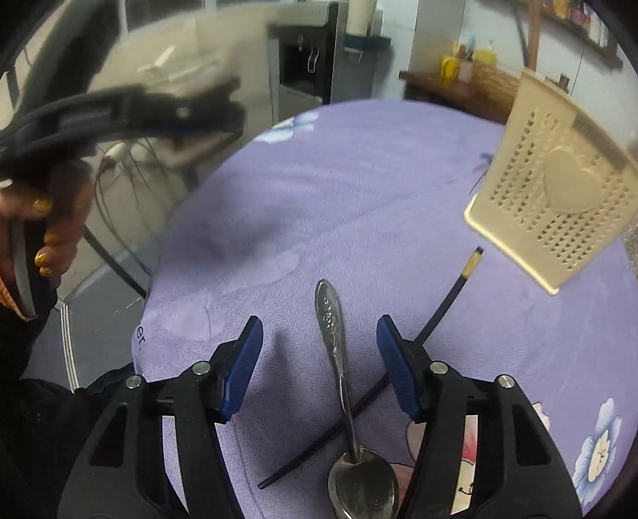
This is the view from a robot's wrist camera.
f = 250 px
**So how far away from us is point <289, 56> in this picture?
[A] 59.1 inches
[B] 30.2 inches**
B

**Which sits further from the lens, point <404, 356> or the metal spoon @ <339, 359>?
[A] point <404, 356>
[B] the metal spoon @ <339, 359>**
B

**Distance of point <282, 211> from the lens?
[A] 8.1 inches
[B] 13.2 inches**
A

**how far between point <282, 211> and the metal spoon @ <339, 359>
[A] 1.4 inches
[B] 5.1 inches
[C] 2.6 inches
[D] 9.8 inches**
B

**Depth reading at point <347, 389>?
[A] 7.6 inches
[B] 5.0 inches**
B

**Give me the difference in range between point <282, 192> and point <206, 307>, the first being farther.
[A] 2.6 inches
[B] 1.2 inches
[C] 5.3 inches
[D] 10.8 inches**
A

